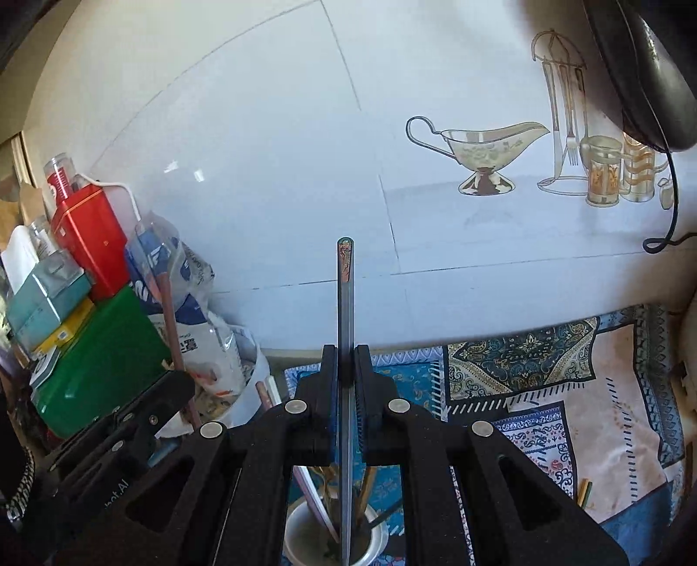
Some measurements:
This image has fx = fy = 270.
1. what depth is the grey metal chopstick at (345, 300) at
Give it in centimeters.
Its depth is about 12.2 cm.
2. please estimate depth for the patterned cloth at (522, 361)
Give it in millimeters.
309 mm from the camera.
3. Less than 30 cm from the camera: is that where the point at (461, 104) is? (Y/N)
Y
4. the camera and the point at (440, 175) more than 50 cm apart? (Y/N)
N
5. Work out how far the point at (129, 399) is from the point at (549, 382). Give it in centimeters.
Somewhere around 63.8 cm.
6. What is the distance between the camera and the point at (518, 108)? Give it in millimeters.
Looks like 151 mm.
